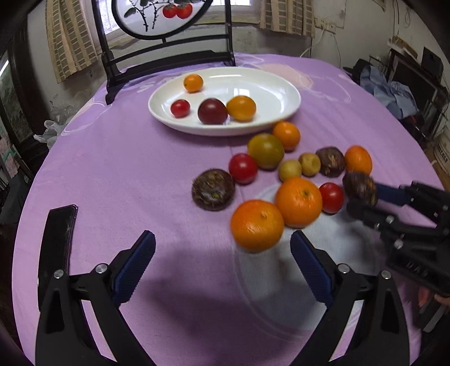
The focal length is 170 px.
1. When shrinking the frame from the left edge only, which survives the crop longest, the red tomato at <179, 108> or the orange at <257, 225>?
A: the red tomato
B: the orange
B
2. If you flipped this picture across its vertical axis, on which side of the red tomato at <179, 108> would the orange at <257, 225> be: right or left?
A: right
B: left
B
3. If a depth map placed the orange at <257, 225> at the distance where the red tomato at <179, 108> really is, would the mapped distance for the orange at <257, 225> be too low or too high?
A: too low
B: too high
B
4. In the OpenGL convention, where the camera looks down the negative z axis, which object has the more negative z value, the orange at <257, 225> or the red tomato at <179, 108>?
A: the red tomato
B: the orange
A
